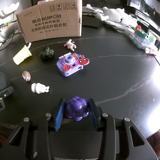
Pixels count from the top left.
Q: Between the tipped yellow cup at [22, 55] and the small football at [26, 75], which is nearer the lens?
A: The small football.
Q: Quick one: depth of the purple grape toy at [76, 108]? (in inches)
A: 3.8 inches.
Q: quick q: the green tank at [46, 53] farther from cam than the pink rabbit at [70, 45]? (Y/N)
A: N.
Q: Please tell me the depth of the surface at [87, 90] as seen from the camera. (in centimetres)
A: 14.2 centimetres.
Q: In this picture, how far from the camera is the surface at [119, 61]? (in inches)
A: 7.3 inches.
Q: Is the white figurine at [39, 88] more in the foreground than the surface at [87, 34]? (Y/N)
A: Y.
